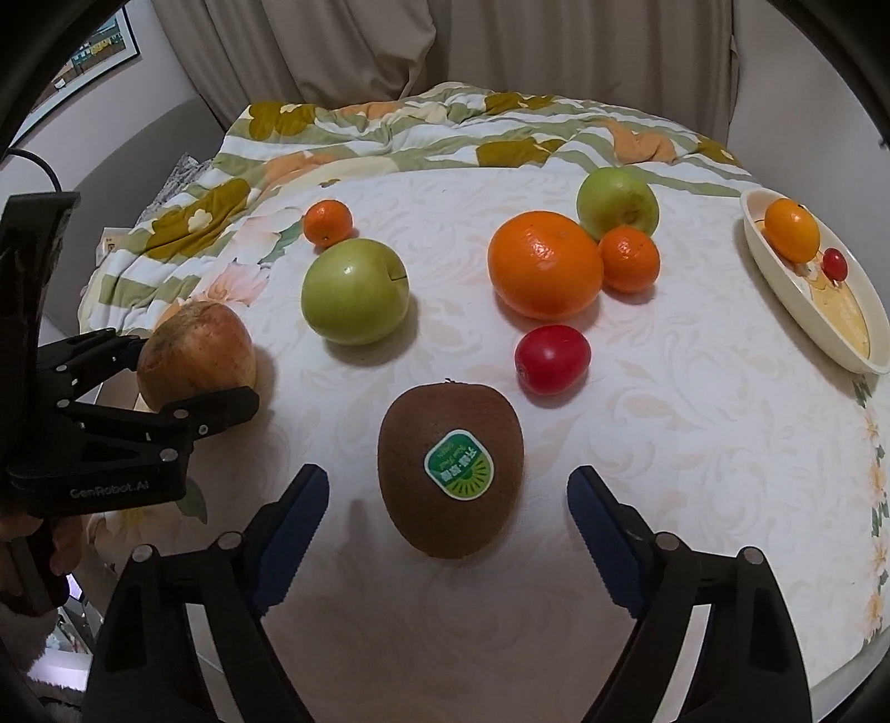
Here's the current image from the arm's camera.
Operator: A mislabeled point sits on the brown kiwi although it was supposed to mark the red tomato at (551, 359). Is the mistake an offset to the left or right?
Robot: left
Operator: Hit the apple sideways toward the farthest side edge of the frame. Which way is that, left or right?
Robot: right
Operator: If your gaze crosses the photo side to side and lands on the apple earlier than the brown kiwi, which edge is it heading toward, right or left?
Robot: right
